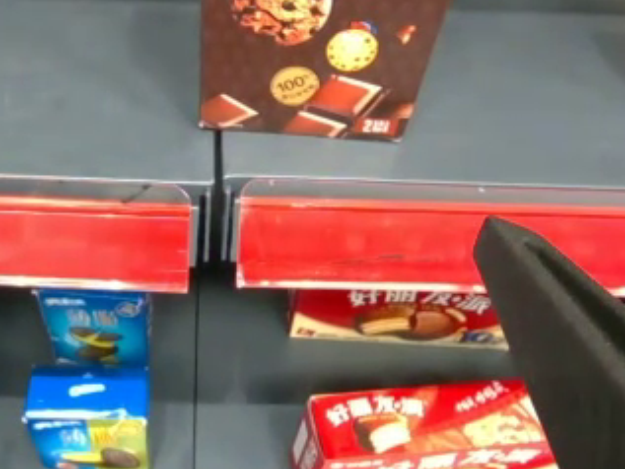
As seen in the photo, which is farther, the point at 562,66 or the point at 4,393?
the point at 4,393

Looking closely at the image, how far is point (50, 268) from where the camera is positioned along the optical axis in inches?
10.75

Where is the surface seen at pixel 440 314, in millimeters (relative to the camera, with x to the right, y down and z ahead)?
(121, 78, 661)

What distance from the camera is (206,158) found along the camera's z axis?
0.29 meters

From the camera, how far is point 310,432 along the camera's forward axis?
0.53 meters

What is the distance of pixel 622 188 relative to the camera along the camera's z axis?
0.30 metres

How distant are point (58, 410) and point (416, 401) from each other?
285 mm

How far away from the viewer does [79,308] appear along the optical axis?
0.53 m

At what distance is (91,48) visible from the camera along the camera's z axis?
0.32 metres

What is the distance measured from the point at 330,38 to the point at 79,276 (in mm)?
148

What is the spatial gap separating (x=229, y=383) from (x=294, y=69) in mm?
420

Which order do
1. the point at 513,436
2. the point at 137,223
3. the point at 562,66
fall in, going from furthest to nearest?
the point at 513,436 > the point at 562,66 > the point at 137,223

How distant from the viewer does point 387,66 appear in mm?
278

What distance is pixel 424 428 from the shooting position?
1.733ft

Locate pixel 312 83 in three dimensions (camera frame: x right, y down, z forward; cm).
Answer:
(-0.1, -6.5, 28.5)

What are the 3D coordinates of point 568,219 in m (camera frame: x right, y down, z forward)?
(0.104, -0.006, 0.293)

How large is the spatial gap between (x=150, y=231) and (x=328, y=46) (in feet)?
0.35

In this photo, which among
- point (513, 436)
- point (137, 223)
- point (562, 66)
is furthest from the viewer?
point (513, 436)

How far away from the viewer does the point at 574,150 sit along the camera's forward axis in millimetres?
309

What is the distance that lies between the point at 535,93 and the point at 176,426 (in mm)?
429

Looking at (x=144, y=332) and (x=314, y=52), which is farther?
(x=144, y=332)

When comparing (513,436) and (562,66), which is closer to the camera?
(562,66)

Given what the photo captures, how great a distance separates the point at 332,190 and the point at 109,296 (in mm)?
302
